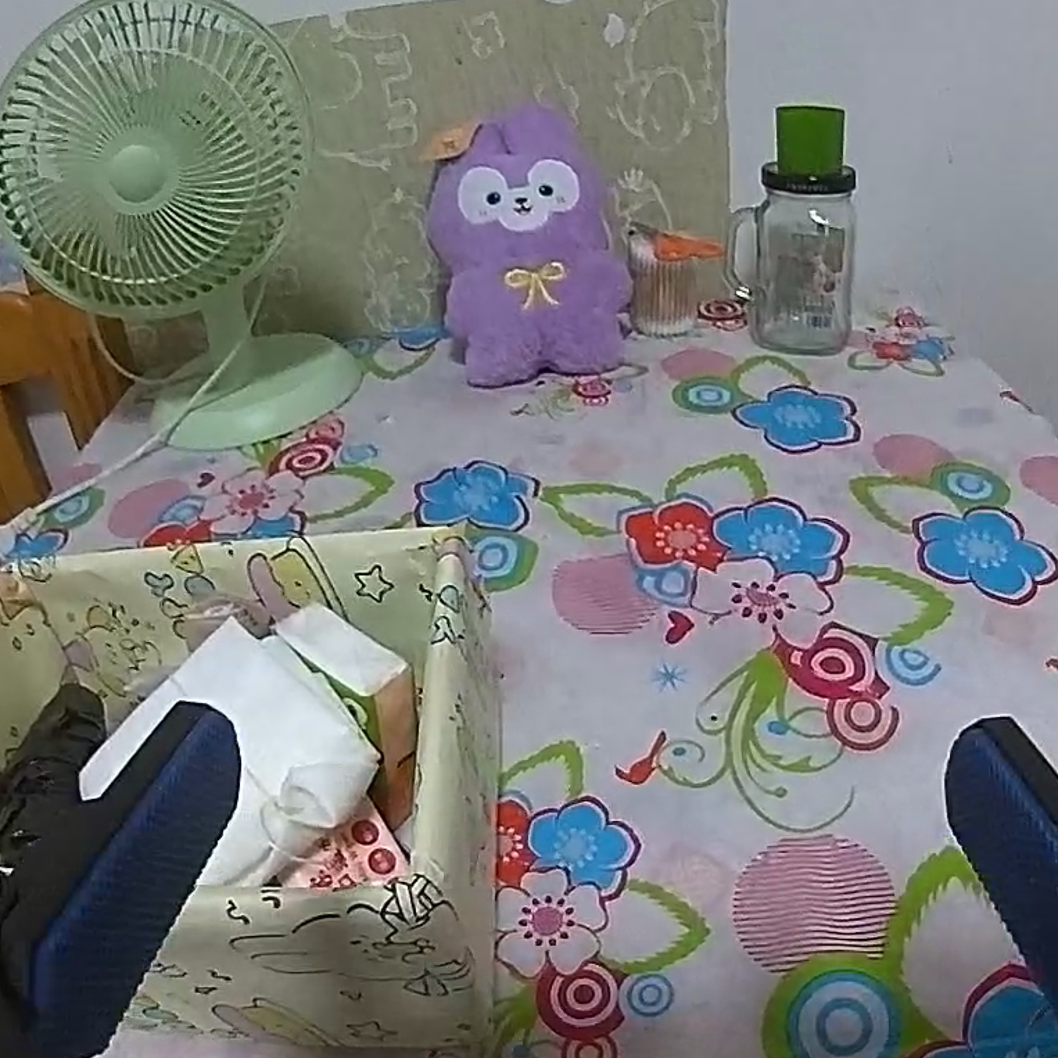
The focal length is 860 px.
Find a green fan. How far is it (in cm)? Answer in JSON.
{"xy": [147, 193], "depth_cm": 43.9}
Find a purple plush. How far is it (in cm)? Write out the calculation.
Location: (530, 253)
Edge pixels: (444, 265), (608, 228)
Span in the image = √((608 - 444)² + (265 - 228)²) = 168 px
Physical span ≈ 12.7 cm
Distance from the camera = focal length · physical span / span in the image = 860 · 12.7 / 168 = 65.0 cm
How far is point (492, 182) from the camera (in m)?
0.619
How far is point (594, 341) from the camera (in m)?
0.626
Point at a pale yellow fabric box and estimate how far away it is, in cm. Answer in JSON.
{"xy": [302, 940], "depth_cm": 17.3}
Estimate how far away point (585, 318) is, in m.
0.618
